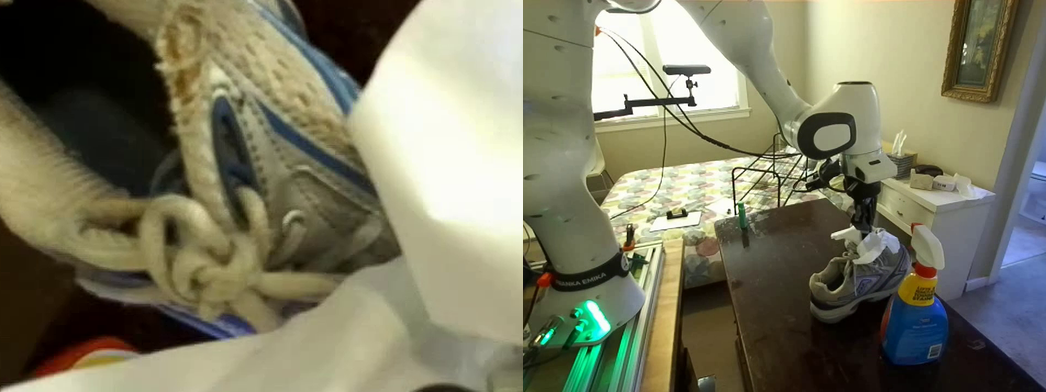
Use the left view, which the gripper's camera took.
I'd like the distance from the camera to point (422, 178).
Point (422, 178) sits 14.2cm from the camera.
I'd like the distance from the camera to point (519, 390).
Point (519, 390) sits 13.5cm from the camera.
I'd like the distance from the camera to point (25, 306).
Point (25, 306) sits 35.0cm from the camera.
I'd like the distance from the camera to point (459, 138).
Point (459, 138) sits 14.3cm from the camera.
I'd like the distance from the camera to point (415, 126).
Point (415, 126) sits 14.3cm from the camera.
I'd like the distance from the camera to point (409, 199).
Point (409, 199) sits 14.2cm from the camera.
